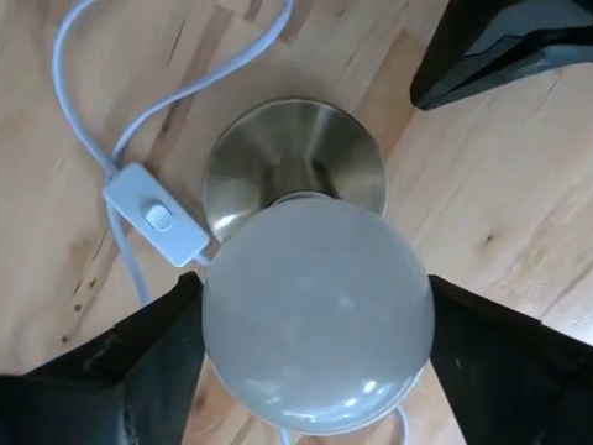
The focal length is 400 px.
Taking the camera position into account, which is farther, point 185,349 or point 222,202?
point 222,202

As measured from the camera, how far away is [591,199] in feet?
0.796

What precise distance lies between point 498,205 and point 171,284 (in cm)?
20.4

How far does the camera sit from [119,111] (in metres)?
0.212

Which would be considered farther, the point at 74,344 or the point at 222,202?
the point at 74,344

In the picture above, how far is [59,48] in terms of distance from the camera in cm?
19.9

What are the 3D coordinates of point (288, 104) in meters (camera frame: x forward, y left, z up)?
(0.207, 0.004, 0.061)

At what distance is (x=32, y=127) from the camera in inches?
8.36

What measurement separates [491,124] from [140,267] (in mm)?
220

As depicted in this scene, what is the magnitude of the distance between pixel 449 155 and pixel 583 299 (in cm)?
13.7

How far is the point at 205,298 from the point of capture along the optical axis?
94 millimetres

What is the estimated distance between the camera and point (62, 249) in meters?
0.237

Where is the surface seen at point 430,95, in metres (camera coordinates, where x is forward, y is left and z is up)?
(0.172, -0.056, 0.053)

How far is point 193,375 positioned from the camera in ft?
0.295

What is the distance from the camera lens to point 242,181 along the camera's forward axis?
0.703ft

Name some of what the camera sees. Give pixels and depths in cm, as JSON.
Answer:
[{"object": "inline switch", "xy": [157, 215], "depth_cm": 20.8}]

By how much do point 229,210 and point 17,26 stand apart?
0.143 metres
